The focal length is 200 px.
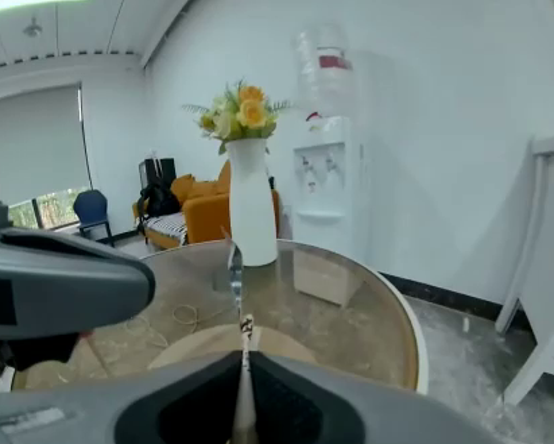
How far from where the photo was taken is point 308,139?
2.862ft

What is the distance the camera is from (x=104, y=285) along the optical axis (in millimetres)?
59

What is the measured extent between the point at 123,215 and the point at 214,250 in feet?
9.735

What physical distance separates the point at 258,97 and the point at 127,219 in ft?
10.551

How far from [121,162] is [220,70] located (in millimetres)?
2053

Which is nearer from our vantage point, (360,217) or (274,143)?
(360,217)

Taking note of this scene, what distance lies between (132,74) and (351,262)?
3947mm

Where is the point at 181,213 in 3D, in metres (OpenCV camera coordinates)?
(-0.903, -0.093, 1.799)

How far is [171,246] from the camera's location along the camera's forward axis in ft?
4.133

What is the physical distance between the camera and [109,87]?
219.5 centimetres

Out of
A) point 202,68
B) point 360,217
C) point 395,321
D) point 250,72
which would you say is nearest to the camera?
point 395,321

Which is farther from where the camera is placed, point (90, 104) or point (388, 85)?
point (90, 104)

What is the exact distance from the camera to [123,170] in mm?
2504

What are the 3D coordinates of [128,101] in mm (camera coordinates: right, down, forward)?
(-2181, -1933, 2440)

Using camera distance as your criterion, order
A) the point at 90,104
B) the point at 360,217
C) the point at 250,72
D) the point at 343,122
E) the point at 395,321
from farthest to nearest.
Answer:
1. the point at 90,104
2. the point at 250,72
3. the point at 360,217
4. the point at 343,122
5. the point at 395,321

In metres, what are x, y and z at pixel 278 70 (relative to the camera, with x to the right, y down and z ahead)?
(0.034, -1.015, 1.233)

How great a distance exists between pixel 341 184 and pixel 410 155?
39.4 cm

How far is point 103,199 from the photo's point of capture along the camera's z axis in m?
2.032

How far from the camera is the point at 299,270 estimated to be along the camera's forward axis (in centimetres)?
38.0

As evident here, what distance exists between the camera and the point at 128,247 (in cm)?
216.6

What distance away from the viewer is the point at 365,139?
3.024ft

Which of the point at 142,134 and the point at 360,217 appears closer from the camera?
the point at 360,217

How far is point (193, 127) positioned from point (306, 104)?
1618 mm
